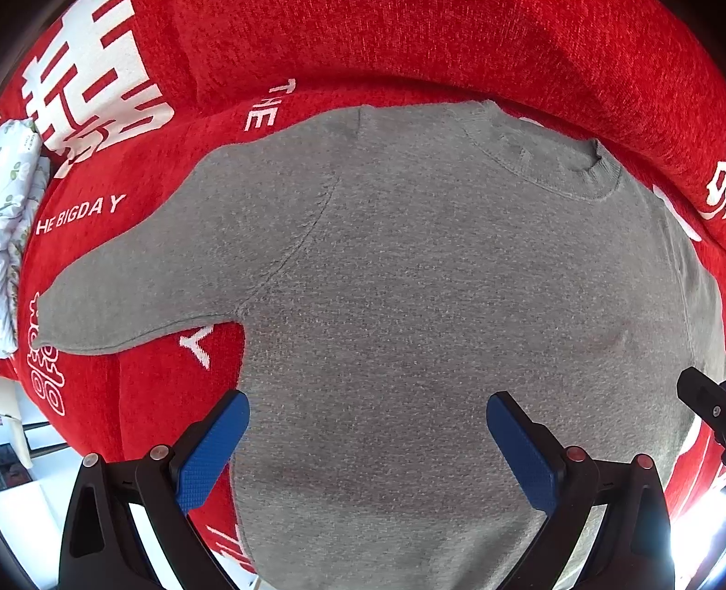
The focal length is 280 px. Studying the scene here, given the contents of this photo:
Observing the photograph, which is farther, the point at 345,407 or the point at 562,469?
the point at 345,407

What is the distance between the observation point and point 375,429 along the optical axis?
0.15m

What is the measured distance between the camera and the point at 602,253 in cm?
15.5

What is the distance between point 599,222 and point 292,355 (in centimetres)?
24.2

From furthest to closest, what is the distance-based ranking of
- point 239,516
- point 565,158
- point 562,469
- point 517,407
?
point 565,158 → point 239,516 → point 517,407 → point 562,469

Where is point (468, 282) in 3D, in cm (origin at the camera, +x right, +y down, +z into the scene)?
(6.2, -0.8, 15.9)

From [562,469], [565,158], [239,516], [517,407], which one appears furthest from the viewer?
[565,158]

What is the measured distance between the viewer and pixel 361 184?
174 millimetres

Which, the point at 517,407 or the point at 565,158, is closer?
the point at 517,407

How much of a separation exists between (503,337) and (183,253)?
8.83 inches

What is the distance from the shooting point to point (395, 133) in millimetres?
178

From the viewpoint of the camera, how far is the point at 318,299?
0.16m

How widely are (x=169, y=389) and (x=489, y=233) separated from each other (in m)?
0.25

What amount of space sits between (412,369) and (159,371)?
0.601 ft

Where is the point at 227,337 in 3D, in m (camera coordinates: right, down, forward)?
(-0.088, 0.027, 0.169)

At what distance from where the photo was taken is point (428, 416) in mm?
147

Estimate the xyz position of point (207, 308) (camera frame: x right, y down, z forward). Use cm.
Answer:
(-10.3, 0.8, 16.9)

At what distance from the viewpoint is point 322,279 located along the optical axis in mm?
166

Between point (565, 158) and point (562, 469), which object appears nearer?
point (562, 469)

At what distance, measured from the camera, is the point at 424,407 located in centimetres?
14.8

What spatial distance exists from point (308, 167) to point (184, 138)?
0.15m

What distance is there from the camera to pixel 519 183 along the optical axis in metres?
0.17

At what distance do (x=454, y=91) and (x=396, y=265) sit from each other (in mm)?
168
